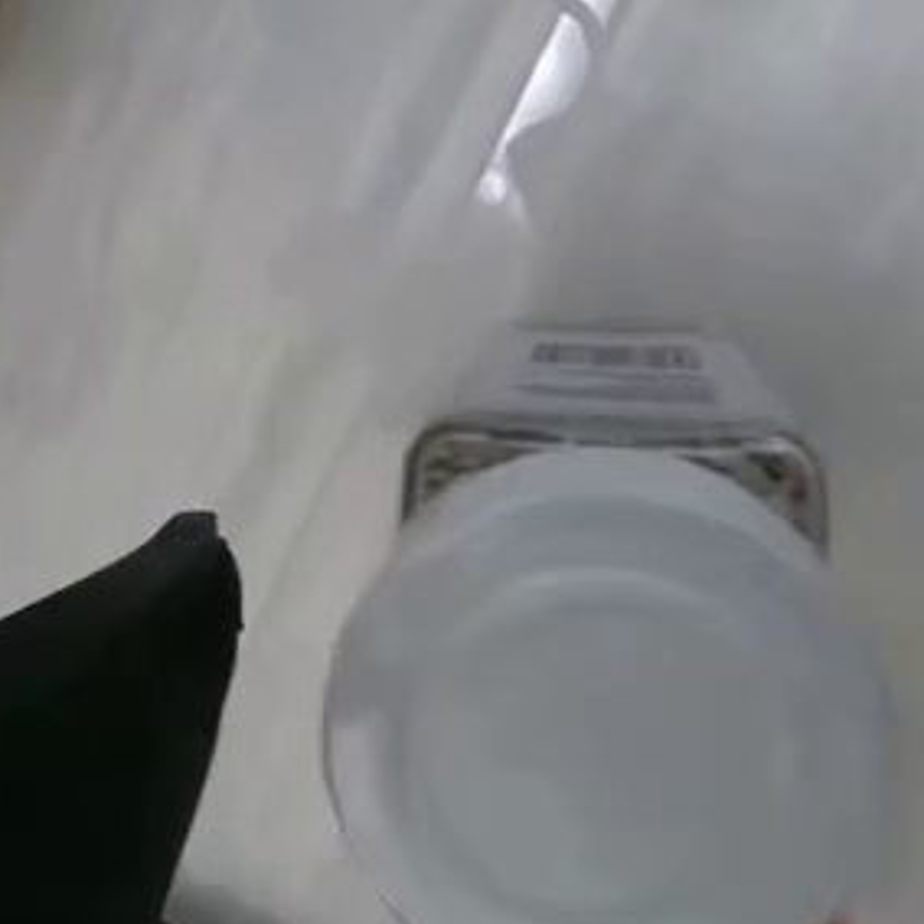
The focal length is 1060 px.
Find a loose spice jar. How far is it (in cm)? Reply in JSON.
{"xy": [602, 713], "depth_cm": 8.3}
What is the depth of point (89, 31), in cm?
18.8
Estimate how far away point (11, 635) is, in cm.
7.7
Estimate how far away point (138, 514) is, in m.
0.201
